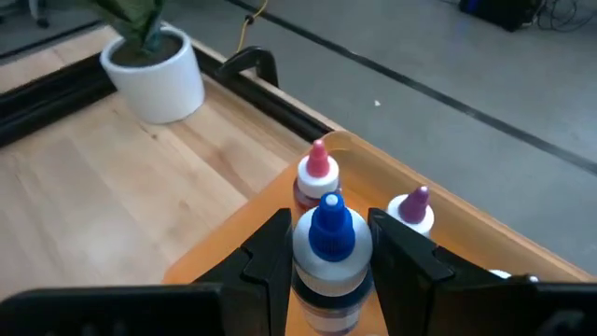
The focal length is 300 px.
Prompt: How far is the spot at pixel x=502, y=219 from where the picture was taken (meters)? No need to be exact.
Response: It's about 1.15 m away.

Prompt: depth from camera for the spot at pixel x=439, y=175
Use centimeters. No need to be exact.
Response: Close to 128 cm.

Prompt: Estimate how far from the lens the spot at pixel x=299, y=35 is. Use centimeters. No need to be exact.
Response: The spot at pixel x=299, y=35 sits about 201 cm away.

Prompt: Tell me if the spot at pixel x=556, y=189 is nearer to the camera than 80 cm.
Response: No

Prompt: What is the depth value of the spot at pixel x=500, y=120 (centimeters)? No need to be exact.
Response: Estimated at 148 cm.

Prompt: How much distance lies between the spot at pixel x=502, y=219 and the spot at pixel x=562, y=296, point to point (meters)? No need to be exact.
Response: 1.35 m or so.

